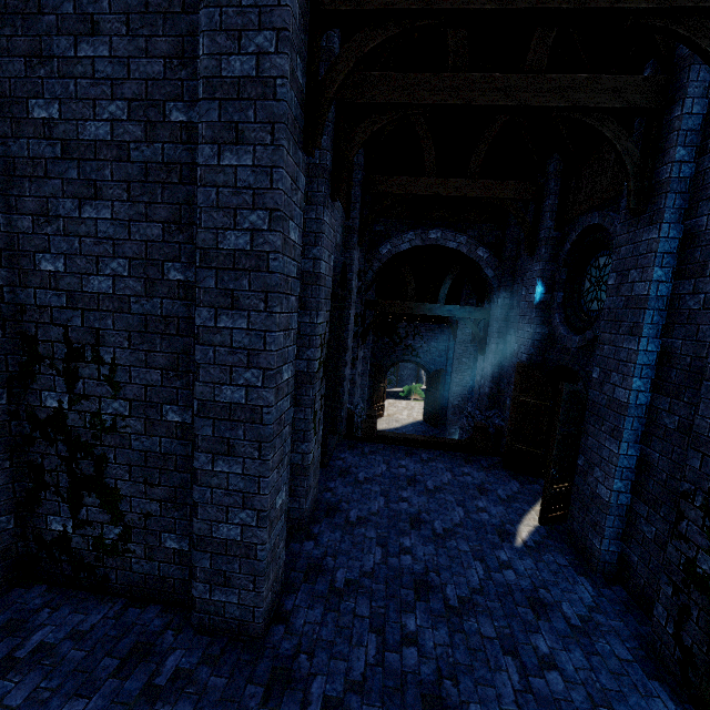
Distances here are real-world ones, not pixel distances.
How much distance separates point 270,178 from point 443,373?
18.1m

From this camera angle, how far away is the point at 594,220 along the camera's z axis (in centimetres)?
671

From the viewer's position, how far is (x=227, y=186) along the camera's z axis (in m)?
3.28

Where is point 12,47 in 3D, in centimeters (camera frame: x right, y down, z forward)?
(-350, -315, 363)

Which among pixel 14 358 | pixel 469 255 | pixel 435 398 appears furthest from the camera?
pixel 435 398

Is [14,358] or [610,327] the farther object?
[610,327]

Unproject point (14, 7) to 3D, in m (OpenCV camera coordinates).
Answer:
(-3.43, -3.50, 3.58)

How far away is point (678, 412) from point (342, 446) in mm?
6841

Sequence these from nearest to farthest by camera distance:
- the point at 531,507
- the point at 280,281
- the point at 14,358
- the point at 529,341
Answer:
the point at 280,281
the point at 14,358
the point at 531,507
the point at 529,341

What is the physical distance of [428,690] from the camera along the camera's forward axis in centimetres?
352

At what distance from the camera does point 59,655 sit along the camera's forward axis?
3.58 metres

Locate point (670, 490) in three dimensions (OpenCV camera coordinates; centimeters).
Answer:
(392, 169, 441)

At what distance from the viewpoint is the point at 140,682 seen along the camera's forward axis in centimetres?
339

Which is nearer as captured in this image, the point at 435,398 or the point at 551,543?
the point at 551,543

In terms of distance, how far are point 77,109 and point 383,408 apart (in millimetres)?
19643

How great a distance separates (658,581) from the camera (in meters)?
4.47

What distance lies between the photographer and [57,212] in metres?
3.81

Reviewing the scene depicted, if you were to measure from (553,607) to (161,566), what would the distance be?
4983mm

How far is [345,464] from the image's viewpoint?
27.5 ft

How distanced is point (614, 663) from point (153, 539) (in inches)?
213

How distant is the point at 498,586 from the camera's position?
495 cm

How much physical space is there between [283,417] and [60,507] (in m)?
3.01
